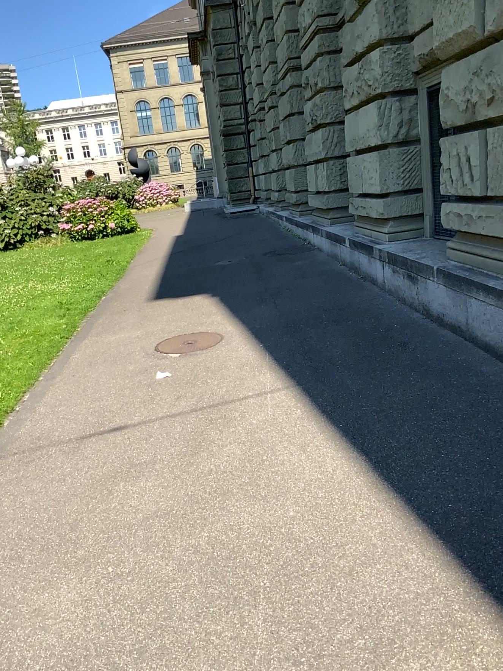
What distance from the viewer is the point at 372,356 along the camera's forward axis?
15.0ft

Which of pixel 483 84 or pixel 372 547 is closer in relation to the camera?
pixel 372 547

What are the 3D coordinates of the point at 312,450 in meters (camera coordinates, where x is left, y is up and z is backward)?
(-0.33, -0.62, -3.30)

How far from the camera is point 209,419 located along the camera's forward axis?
12.8ft

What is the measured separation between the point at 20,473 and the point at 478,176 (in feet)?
11.9

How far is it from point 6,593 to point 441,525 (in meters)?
1.77

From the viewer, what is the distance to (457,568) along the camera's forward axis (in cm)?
221

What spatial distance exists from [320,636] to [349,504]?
79 centimetres

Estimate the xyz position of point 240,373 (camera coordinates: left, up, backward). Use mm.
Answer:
(82, -289, -4622)

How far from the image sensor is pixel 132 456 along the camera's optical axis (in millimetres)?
3518

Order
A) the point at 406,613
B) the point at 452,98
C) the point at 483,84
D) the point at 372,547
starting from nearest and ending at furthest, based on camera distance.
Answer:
1. the point at 406,613
2. the point at 372,547
3. the point at 483,84
4. the point at 452,98

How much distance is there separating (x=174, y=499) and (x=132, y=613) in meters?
0.79

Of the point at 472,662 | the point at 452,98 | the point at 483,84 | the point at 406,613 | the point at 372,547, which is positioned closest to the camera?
the point at 472,662

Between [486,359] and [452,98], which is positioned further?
[452,98]

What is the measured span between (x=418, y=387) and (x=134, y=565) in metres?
2.14

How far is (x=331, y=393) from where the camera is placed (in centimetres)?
401

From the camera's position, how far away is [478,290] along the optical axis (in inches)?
177

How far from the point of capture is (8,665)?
2.06 metres

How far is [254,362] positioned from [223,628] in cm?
285

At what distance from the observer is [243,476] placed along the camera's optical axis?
123 inches

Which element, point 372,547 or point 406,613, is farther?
point 372,547

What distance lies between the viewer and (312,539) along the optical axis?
8.28 ft

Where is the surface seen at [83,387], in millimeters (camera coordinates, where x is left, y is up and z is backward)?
(1322, -412, -4783)
